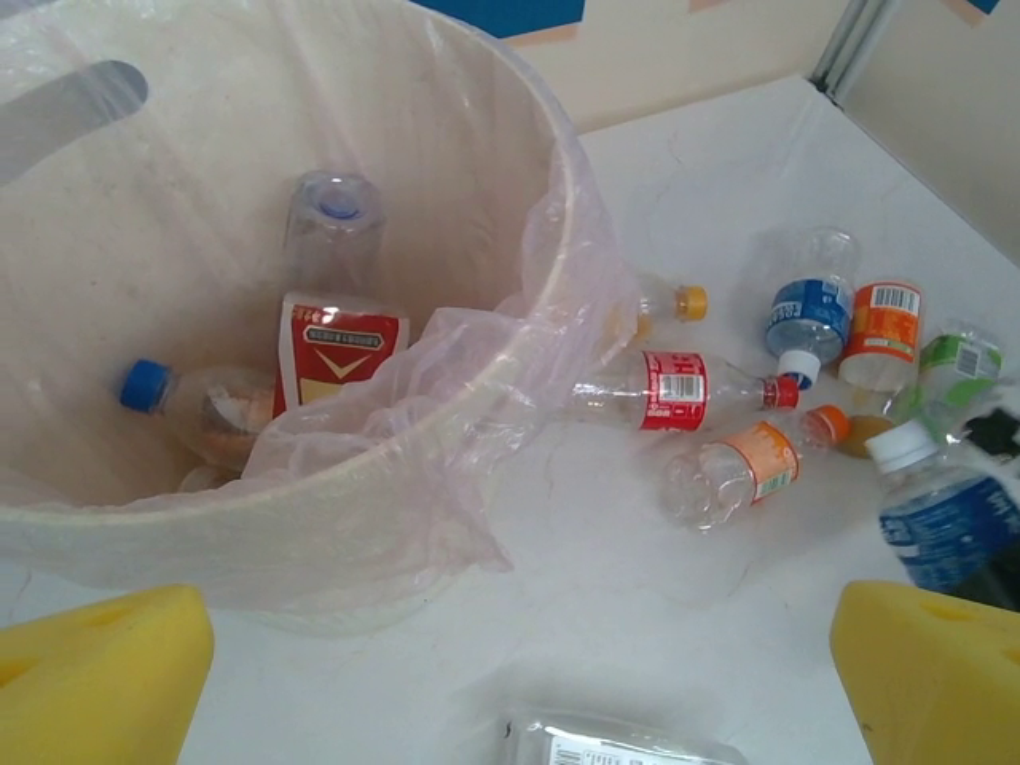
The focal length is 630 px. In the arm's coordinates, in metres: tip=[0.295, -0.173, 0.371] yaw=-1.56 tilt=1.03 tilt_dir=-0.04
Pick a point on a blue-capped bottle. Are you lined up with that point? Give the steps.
Blue-capped bottle: at (147, 384)
Going straight down, the gripper lands at: (477, 747)
Gap right in the picture: about -0.200 m
Gap up in the picture: about 0.178 m
Picture right, in the arm's axes = (cos(yaw), sin(yaw)) = (cos(-1.56), sin(-1.56)) = (0.011, -1.000)
Picture up, in the arm's axes = (-sin(yaw), cos(yaw)) = (1.000, 0.011)
Move = gap right * picture right + gap up * picture up = -0.200 * (0.011, -1.000) + 0.178 * (1.000, 0.011) = (0.176, 0.202) m
New position = tip + move = (0.295, -0.173) + (0.176, 0.202) = (0.471, 0.029) m
Length of the move = sqrt(0.176^2 + 0.202^2) = 0.268 m
Lined up (within 0.02 m)? 0.268 >= 0.02, so no
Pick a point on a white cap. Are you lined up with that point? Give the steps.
White cap: at (904, 448)
Going straight down, the gripper lands at: (477, 747)
Gap right in the picture: about 0.227 m
Gap up in the picture: about 0.132 m
Picture right, in the arm's axes = (cos(yaw), sin(yaw)) = (cos(-1.56), sin(-1.56)) = (0.011, -1.000)
Picture up, in the arm's axes = (-sin(yaw), cos(yaw)) = (1.000, 0.011)
Move = gap right * picture right + gap up * picture up = 0.227 * (0.011, -1.000) + 0.132 * (1.000, 0.011) = (0.134, -0.226) m
New position = tip + move = (0.295, -0.173) + (0.134, -0.226) = (0.429, -0.399) m
Length of the move = sqrt(0.134^2 + (-0.226)^2) = 0.263 m
Lined up (within 0.02 m)? 0.263 >= 0.02, so no
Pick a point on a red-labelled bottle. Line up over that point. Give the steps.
Red-labelled bottle: at (340, 351)
Going straight down, the gripper lands at: (477, 747)
Gap right in the picture: about -0.075 m
Gap up in the picture: about 0.162 m
Picture right, in the arm's axes = (cos(yaw), sin(yaw)) = (cos(-1.56), sin(-1.56)) = (0.011, -1.000)
Picture up, in the arm's axes = (-sin(yaw), cos(yaw)) = (1.000, 0.011)
Move = gap right * picture right + gap up * picture up = -0.075 * (0.011, -1.000) + 0.162 * (1.000, 0.011) = (0.161, 0.077) m
New position = tip + move = (0.295, -0.173) + (0.161, 0.077) = (0.456, -0.096) m
Length of the move = sqrt(0.161^2 + 0.077^2) = 0.178 m
Lined up before the move (within 0.02 m)? 0.178 >= 0.02, so no
